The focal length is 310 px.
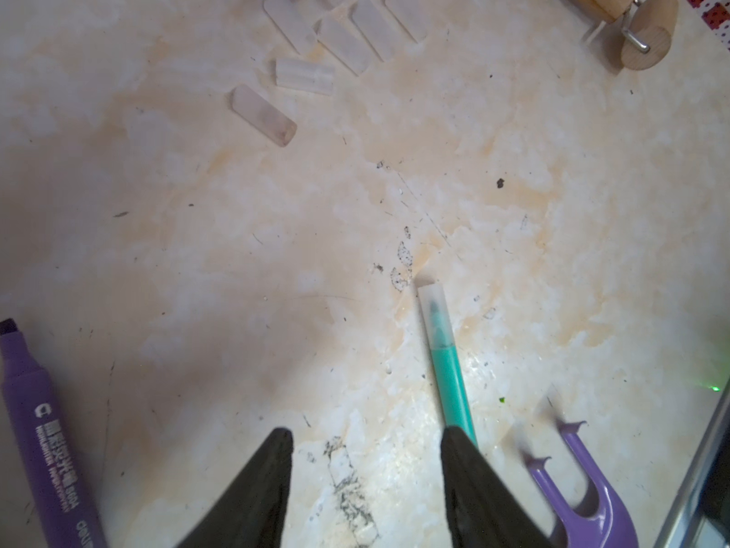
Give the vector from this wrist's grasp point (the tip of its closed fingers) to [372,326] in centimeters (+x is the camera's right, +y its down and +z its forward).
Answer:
(0.5, -2.1, 8.8)

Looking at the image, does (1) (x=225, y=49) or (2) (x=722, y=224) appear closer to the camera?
(1) (x=225, y=49)

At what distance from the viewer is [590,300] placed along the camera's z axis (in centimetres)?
21.9

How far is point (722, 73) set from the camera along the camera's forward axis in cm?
29.2

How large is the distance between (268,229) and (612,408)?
0.252 m

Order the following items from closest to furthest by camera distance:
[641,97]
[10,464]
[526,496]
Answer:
1. [10,464]
2. [526,496]
3. [641,97]

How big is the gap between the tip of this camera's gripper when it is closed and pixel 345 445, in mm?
84

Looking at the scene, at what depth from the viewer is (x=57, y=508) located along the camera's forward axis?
133 mm

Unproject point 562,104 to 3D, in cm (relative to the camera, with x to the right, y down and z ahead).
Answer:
(15.6, -12.6, 24.3)

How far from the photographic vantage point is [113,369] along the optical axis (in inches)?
6.03

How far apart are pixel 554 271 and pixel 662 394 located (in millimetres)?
114

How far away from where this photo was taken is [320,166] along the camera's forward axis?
192 millimetres

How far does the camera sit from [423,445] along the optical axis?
179 mm

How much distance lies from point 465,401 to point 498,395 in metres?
0.033

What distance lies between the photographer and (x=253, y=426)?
0.162 metres

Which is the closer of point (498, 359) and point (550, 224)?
point (498, 359)

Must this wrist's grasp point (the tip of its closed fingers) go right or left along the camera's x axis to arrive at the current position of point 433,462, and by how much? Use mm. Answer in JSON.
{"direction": "right", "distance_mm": 40}

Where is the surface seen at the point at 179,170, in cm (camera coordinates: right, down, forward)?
(-10.6, -5.5, 17.4)

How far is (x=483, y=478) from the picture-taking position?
2.85 inches

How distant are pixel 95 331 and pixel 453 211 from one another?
0.699 feet

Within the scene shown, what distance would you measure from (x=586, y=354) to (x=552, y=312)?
1.43 inches

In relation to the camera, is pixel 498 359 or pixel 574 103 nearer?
pixel 498 359

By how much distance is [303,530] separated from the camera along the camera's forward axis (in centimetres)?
15.9

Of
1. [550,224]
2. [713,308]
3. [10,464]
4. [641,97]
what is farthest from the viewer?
[641,97]

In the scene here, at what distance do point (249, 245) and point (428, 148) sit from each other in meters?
0.132

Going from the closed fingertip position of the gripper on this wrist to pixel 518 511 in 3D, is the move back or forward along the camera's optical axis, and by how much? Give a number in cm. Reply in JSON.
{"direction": "back", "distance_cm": 3.1}

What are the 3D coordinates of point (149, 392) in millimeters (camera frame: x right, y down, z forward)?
(-108, 55, 155)
